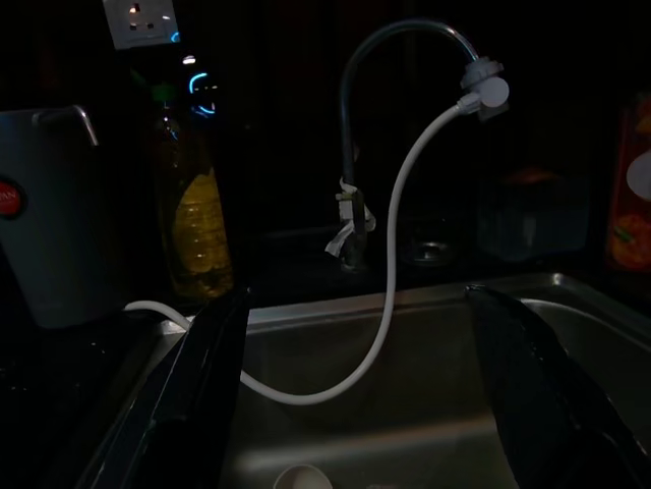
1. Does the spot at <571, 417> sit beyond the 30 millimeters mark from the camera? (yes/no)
yes
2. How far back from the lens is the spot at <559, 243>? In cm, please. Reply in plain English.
The camera sees the spot at <559, 243> at a depth of 53.2 centimeters.
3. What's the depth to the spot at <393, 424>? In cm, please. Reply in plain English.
Along the camera's viewing axis, the spot at <393, 424> is 52.4 centimeters out.
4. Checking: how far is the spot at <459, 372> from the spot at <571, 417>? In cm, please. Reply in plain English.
A string stretched from the spot at <459, 372> to the spot at <571, 417> would measure 49.5 centimeters.
